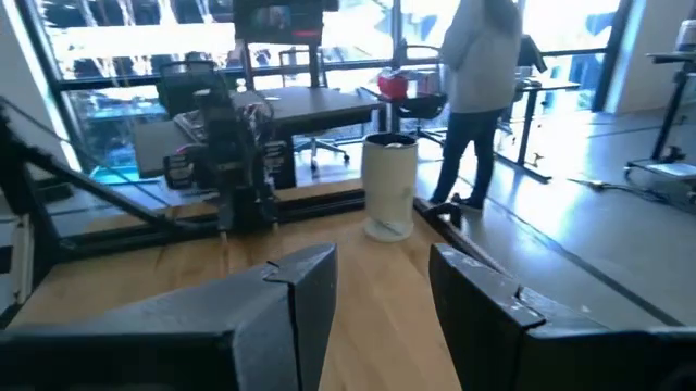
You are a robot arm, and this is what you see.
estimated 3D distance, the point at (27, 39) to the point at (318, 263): 3.8 m
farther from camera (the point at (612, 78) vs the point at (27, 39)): the point at (612, 78)
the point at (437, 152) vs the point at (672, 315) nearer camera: the point at (672, 315)
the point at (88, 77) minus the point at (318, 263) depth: 2.9 m
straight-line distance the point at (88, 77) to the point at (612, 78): 5.7 m
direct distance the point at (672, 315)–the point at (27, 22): 4.6 m
